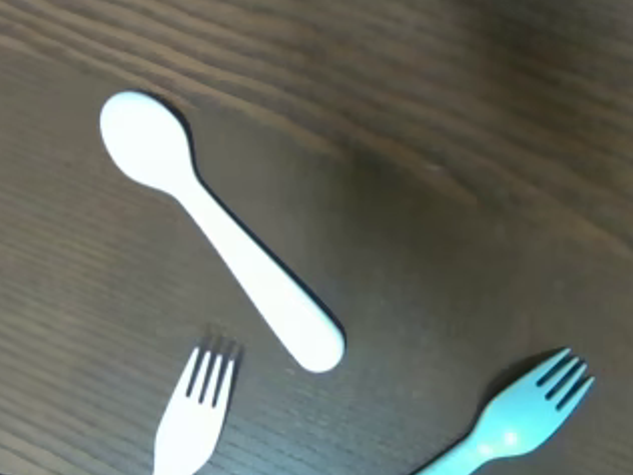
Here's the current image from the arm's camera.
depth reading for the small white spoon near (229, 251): 0.291 m
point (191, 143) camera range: 0.303 m
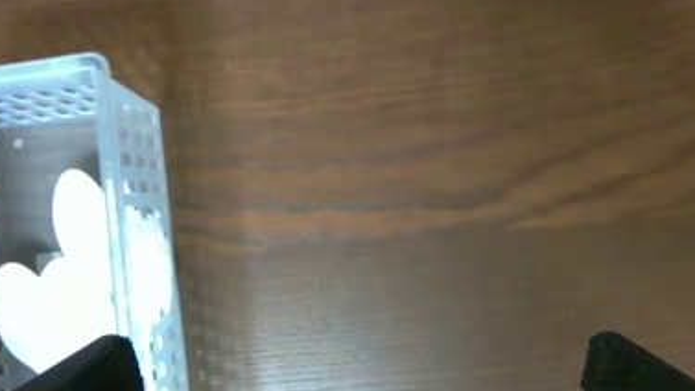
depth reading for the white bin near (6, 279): 0.344 m
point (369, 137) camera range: 0.349 m
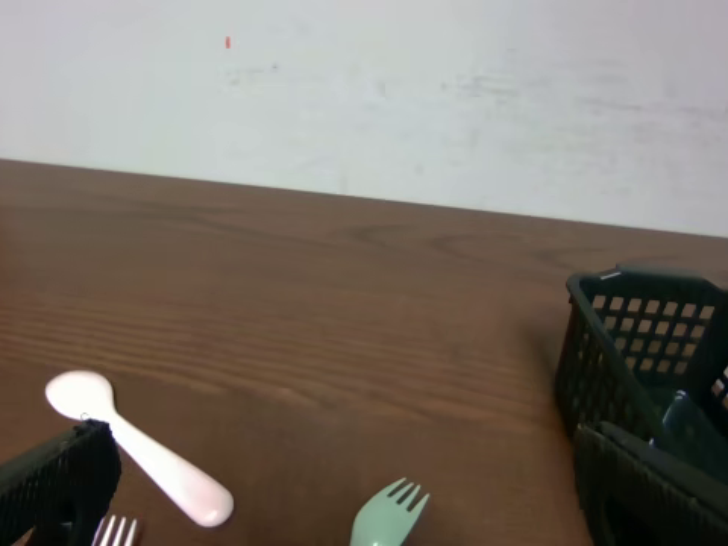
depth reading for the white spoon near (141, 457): 0.271 m
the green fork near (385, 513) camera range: 0.251 m
